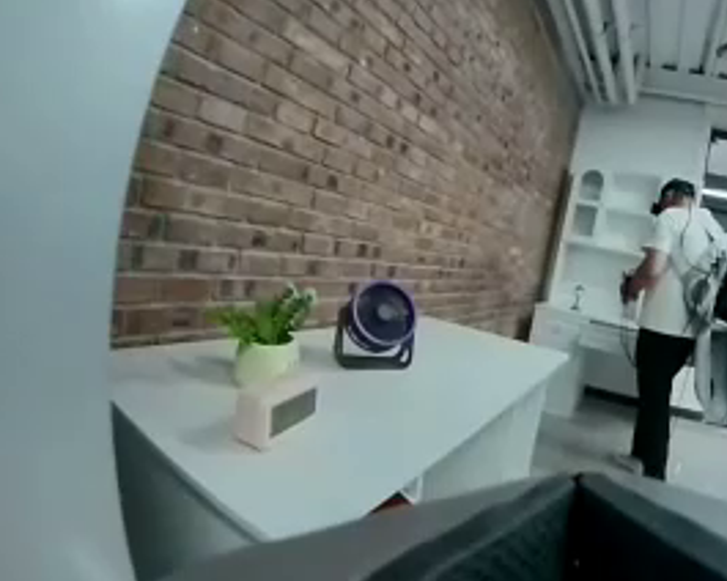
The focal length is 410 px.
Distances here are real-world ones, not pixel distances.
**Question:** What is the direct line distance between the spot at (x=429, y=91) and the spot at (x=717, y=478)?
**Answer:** 244.1 cm

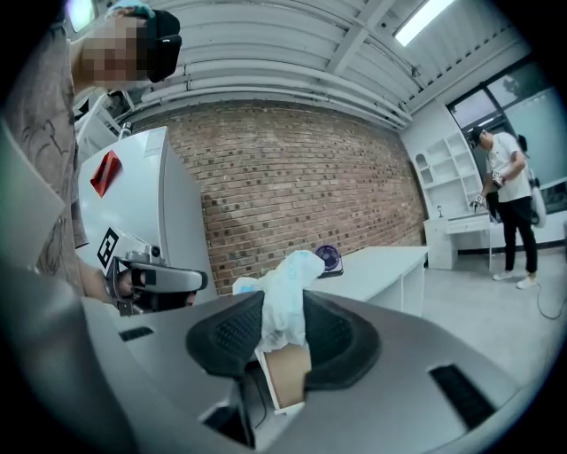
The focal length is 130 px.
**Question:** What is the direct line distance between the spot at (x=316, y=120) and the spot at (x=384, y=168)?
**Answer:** 110.3 cm

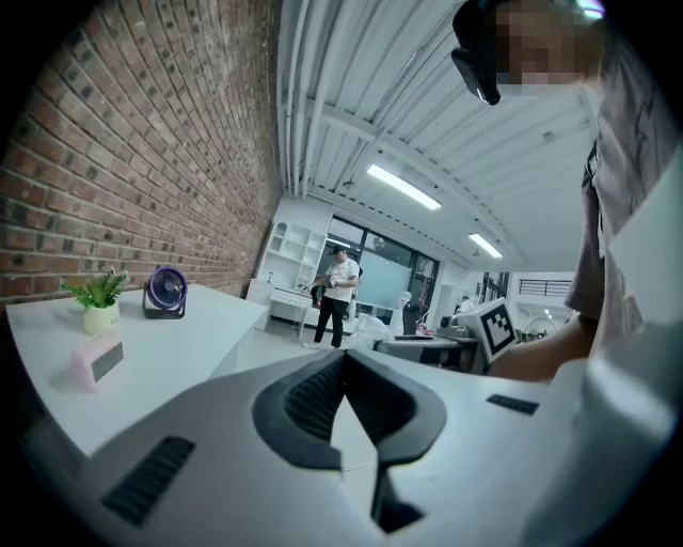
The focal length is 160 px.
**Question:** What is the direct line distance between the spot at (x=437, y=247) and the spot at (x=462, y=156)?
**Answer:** 293.3 cm

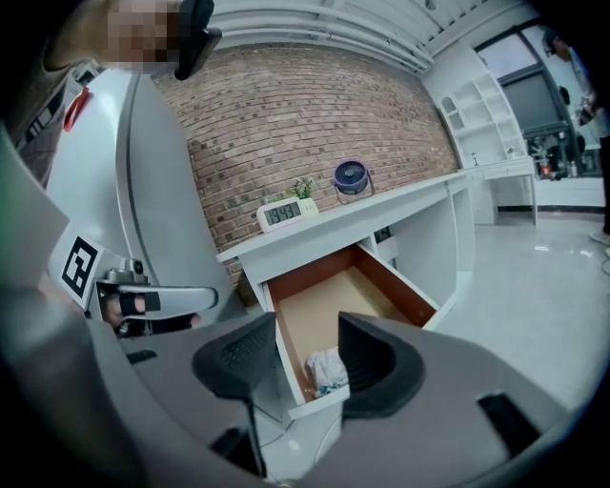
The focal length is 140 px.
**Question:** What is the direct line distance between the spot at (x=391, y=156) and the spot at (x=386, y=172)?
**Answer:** 18.5 cm

